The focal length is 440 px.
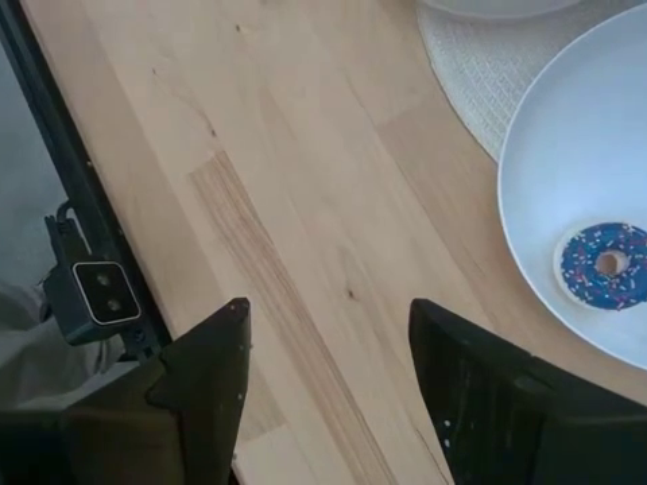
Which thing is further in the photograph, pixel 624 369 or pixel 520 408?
pixel 624 369

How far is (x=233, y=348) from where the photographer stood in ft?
0.255

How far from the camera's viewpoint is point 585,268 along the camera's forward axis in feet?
0.769

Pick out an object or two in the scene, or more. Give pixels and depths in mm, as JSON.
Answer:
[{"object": "woven mat", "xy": [473, 81], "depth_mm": 271}]

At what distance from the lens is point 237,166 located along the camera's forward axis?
0.298 meters

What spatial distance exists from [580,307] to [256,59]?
9.87 inches

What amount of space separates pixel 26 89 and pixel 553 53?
38.0 centimetres

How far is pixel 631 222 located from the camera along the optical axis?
248 mm

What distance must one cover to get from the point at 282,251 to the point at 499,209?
5.24 inches

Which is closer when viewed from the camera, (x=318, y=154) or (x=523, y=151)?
(x=523, y=151)

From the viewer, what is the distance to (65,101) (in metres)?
0.331

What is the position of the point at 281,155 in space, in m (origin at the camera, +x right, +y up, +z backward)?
(-0.029, 0.058, -0.292)

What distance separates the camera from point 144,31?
31.8 cm

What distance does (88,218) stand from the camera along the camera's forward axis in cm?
31.4

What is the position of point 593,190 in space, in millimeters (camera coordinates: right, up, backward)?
(150, 29, -252)

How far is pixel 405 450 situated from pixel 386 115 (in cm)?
20.8

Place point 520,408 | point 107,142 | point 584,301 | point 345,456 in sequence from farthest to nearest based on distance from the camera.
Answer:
point 107,142
point 345,456
point 584,301
point 520,408

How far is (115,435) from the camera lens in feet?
0.135
